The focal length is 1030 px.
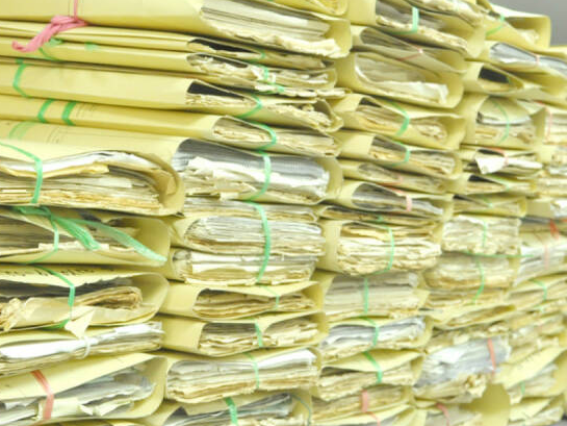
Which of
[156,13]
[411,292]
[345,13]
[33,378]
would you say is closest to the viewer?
[33,378]

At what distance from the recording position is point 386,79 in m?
2.50

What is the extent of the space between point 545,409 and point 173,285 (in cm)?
206

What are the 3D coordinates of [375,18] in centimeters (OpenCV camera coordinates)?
(20, -43, 229)

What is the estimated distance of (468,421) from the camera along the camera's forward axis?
309 cm

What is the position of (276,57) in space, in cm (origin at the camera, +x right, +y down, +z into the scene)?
(-1, -31, 209)

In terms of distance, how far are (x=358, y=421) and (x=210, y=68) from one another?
103 centimetres

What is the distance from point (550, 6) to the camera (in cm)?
454

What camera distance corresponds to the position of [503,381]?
3.17m

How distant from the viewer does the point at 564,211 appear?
134 inches

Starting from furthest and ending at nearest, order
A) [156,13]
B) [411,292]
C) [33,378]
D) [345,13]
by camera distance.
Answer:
[411,292], [345,13], [156,13], [33,378]

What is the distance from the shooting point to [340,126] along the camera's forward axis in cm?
227

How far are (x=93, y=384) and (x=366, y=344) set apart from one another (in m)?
0.94

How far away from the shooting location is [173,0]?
1886 mm

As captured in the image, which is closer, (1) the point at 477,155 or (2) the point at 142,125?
(2) the point at 142,125

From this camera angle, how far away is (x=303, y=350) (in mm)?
2273

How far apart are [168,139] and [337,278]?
681 mm

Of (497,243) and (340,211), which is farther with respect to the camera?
(497,243)

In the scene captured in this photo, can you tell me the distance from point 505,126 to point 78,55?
4.54 ft

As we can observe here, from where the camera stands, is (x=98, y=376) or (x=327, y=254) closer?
(x=98, y=376)

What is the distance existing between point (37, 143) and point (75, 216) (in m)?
0.14

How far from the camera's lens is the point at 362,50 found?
2.40 m

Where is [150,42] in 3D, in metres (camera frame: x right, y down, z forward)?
(-0.25, -0.32, 1.92)
